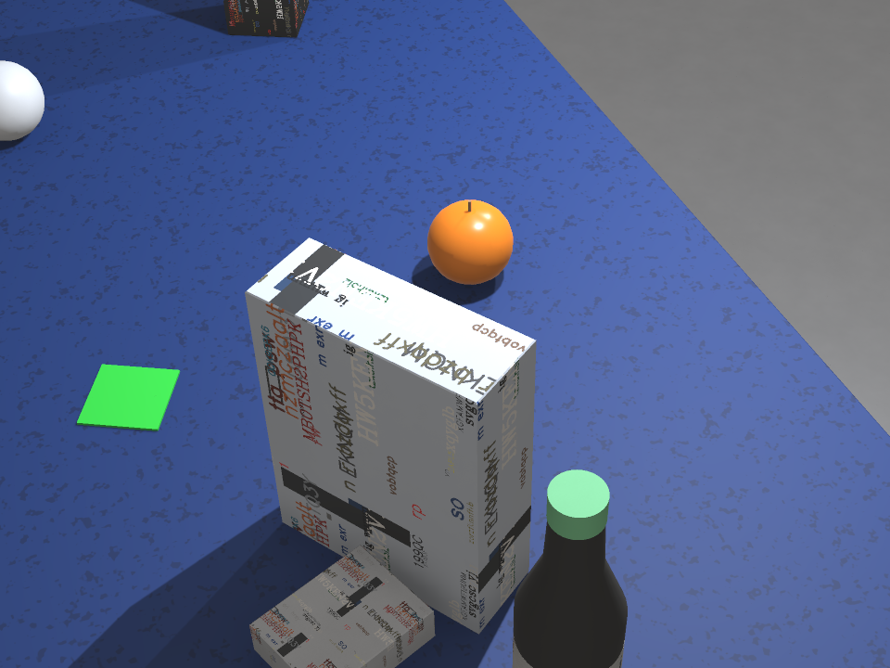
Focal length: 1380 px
Query: The surface at x=338, y=421 vs the bottle near x=571, y=584, which is nearer the lens?
Result: bottle near x=571, y=584
Query: Is it the box near x=345, y=620 or the tile near x=129, y=397 that's closer to the camera?
Result: box
Query: the surface at x=26, y=162 further from lens than the surface at x=485, y=245
Return a boolean.
Result: True
Query: I'd like the distance from the camera to the surface at x=868, y=665. Report lengths in inches.
Result: 33.8
